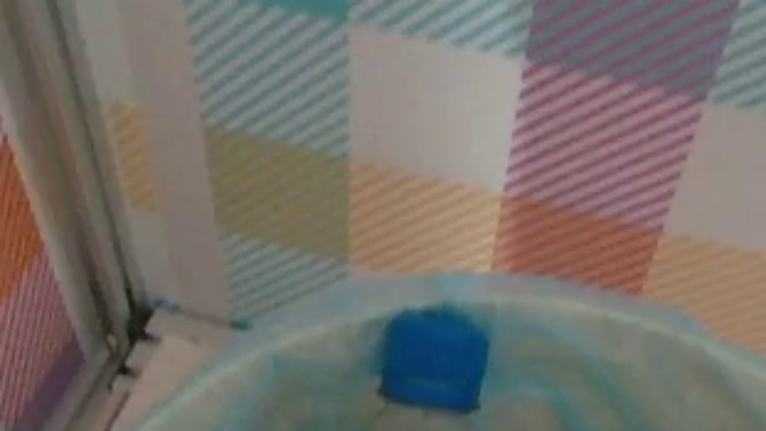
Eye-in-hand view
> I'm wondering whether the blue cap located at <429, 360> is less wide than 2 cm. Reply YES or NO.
NO
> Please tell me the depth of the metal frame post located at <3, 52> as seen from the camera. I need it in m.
Estimated at 0.494 m.
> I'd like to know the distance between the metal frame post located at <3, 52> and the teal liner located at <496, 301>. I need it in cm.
Best guess: 33.8 cm.
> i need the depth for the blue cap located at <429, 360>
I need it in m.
Estimated at 0.284 m.
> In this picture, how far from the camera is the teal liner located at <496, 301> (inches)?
I'd say 11.6 in.
